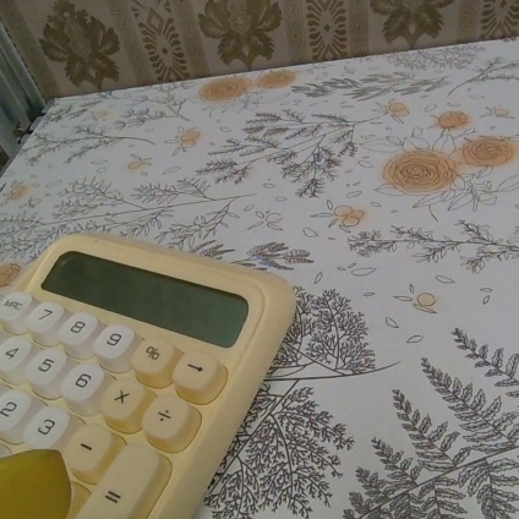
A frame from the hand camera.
left/right shift for the calculator near (124, 358): Left by 6.5 cm
approach-axis distance from the gripper tips to the calculator near (124, 358): 7.9 cm
